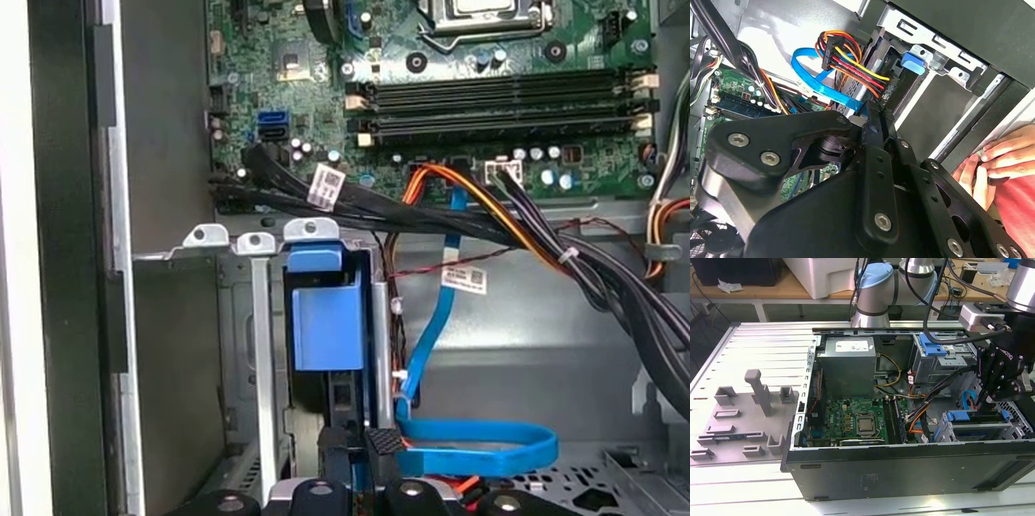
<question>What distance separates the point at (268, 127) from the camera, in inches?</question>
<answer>About 12.1 inches.</answer>
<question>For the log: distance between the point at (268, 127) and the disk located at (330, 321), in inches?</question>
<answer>Just about 6.7 inches.</answer>
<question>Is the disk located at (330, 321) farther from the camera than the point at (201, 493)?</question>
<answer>Nope</answer>
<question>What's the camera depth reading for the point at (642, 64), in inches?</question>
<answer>I'd say 11.5 inches.</answer>
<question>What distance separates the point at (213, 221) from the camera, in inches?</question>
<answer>Depth: 12.3 inches.</answer>
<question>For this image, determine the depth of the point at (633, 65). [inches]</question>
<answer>The camera is 11.1 inches from the point at (633, 65).</answer>
